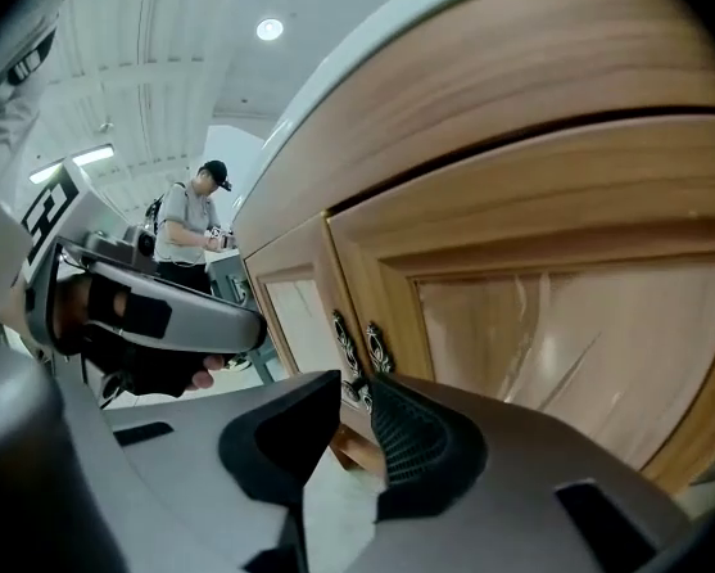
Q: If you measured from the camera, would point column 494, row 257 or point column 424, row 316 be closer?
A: point column 494, row 257
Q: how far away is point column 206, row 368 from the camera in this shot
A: 11.2 centimeters
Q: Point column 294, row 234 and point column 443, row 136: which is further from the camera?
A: point column 294, row 234
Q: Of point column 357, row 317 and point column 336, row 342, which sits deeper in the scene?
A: point column 336, row 342
